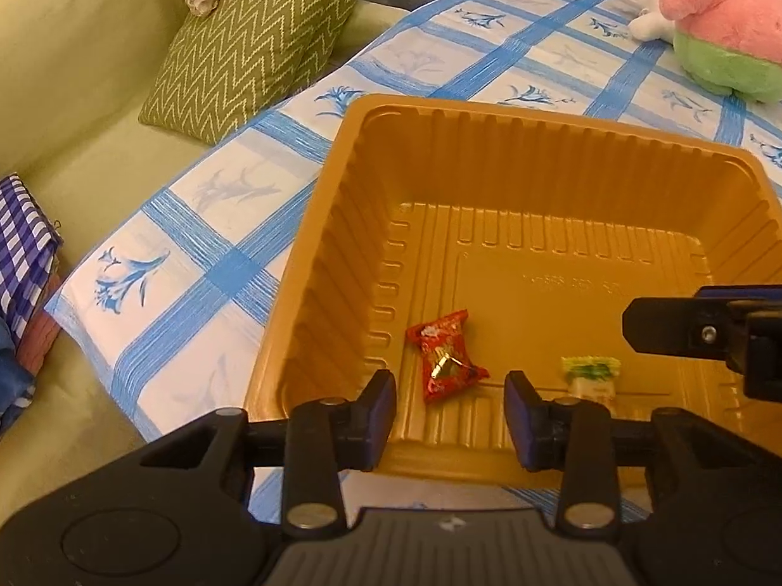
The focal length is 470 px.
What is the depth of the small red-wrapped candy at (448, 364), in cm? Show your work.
Real size ≈ 3.8 cm
Edges: (433, 321), (458, 390)
Size in pixels = √((458 − 433)² + (390 − 321)²) = 73 px
Depth = focal length × real size / size in pixels = 470 × 3.8 / 73 = 24.5 cm
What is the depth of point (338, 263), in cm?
22.0
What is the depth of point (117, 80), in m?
0.817
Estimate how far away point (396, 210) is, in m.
0.303
